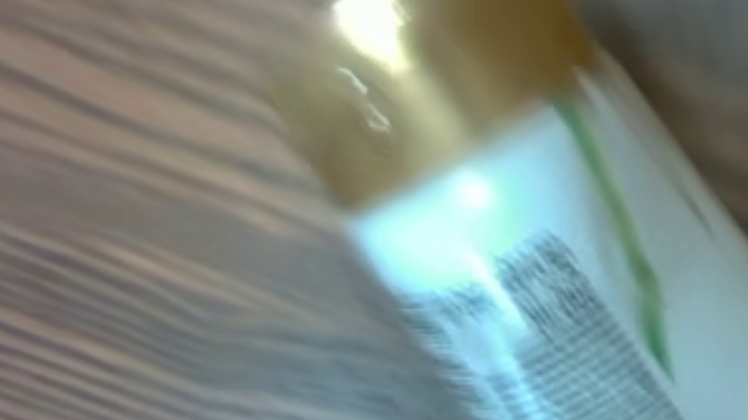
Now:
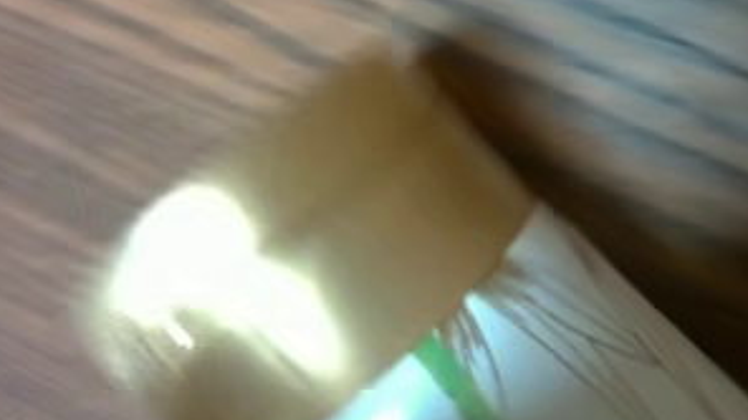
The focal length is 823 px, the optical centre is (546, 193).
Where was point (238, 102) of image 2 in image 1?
[38, 149]
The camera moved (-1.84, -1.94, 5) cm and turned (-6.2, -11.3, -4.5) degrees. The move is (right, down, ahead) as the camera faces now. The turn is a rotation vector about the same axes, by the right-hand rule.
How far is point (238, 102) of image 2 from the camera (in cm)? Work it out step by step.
Match in image 1: (38, 149)
Lens distortion: small
Corrected for the turn = (38, 149) rotated by (6.2, 11.3, 4.5) degrees = (243, 36)
Disparity in y = 36 - 102 = -66 px
Pixels from centre = 36 - 193 = -157 px
Depth = (focal length * move down - pixels from centre * move ahead) / disparity = (823 * (-1.94) - (-157) * 5) / (-66) = (-1596.62 - (-785)) / (-66) = -811.62 / (-66) = 12.3 cm
